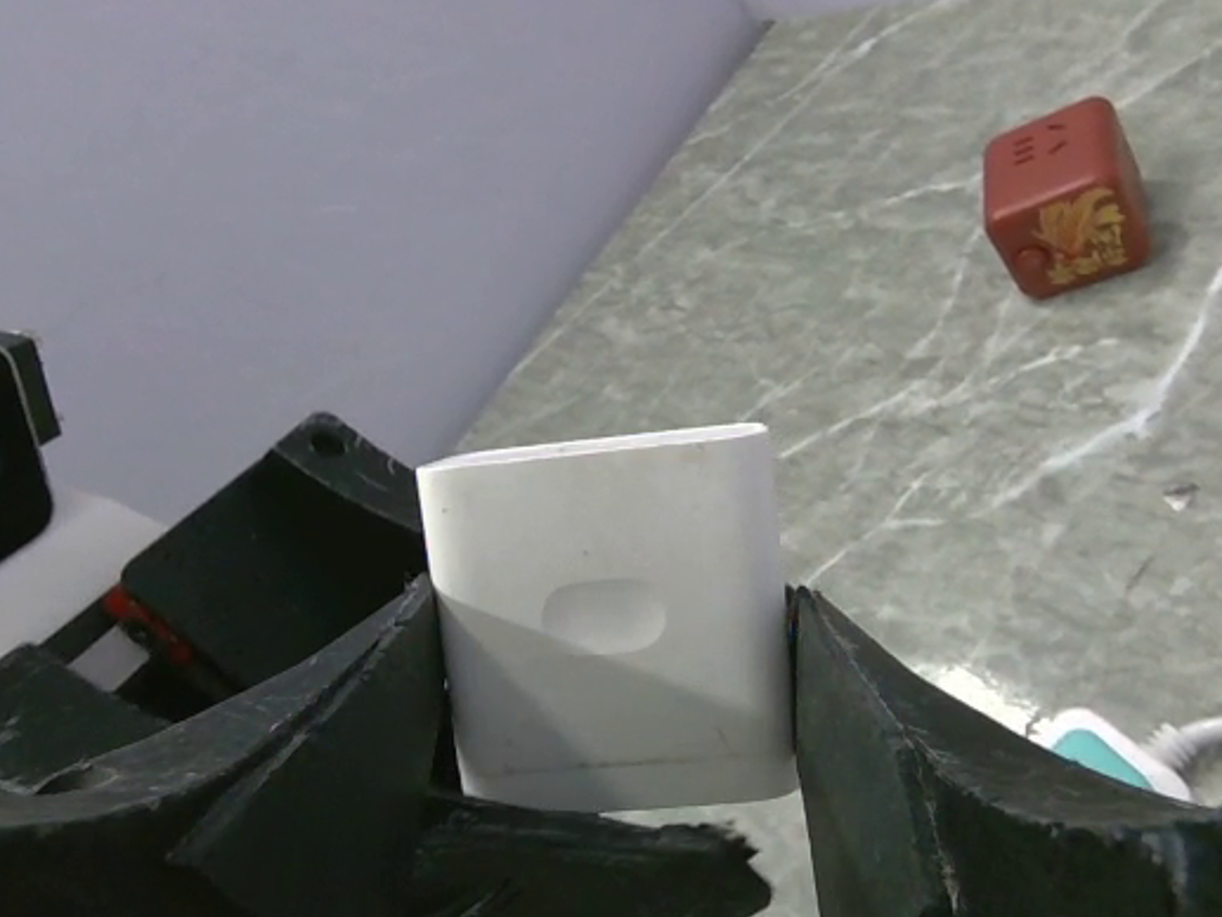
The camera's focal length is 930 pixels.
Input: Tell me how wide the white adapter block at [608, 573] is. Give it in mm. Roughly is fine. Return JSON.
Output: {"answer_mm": 50}
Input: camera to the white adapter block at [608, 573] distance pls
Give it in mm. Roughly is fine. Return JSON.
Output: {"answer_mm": 133}
